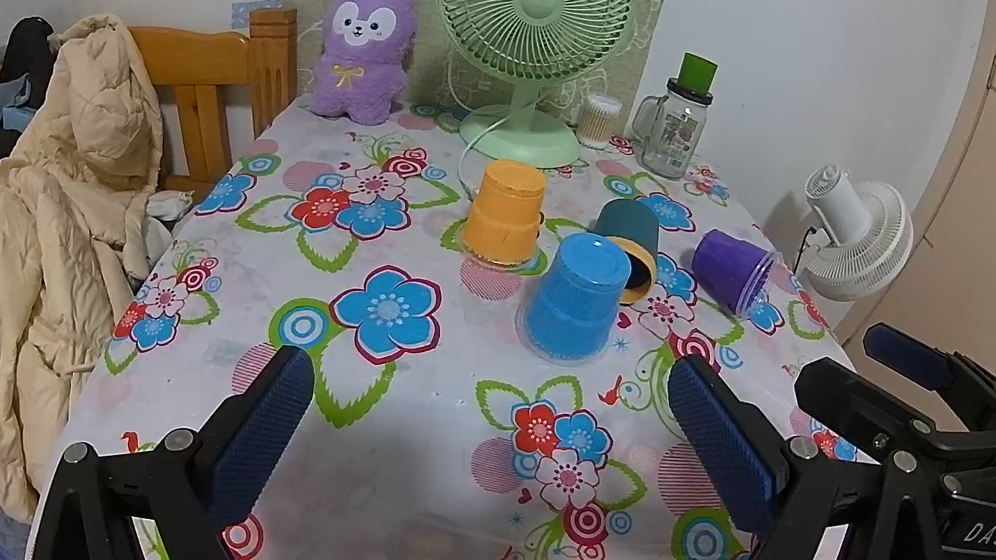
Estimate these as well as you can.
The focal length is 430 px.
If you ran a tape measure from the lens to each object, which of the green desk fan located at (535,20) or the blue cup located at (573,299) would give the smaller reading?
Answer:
the blue cup
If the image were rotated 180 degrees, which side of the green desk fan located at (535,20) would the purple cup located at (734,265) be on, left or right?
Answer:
left
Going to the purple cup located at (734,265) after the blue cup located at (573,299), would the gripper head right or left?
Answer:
right
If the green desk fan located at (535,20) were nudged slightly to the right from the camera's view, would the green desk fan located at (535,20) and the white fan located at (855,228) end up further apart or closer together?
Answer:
closer together
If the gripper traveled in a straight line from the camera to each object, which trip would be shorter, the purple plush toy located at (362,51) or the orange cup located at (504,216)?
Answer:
the orange cup
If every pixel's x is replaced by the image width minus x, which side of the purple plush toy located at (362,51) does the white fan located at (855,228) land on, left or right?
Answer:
left
